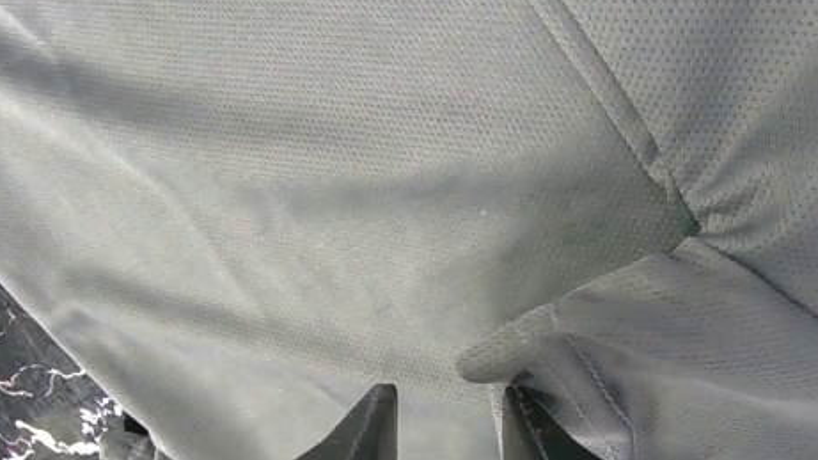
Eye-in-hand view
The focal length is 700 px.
In the approach direction, what's the distance between the fingertips and the grey cloth at (x=277, y=139) in cm? Use a full sentence.
=> Along the gripper's pointing direction, the grey cloth at (x=277, y=139) lies ahead of the fingertips by 5.8 centimeters.
Need the left-right offset of the grey cloth at (x=277, y=139) wrt the fingertips. [cm] Use a full sentence.
=> Taken left-right from the claw, the grey cloth at (x=277, y=139) is located 4.1 centimeters left.
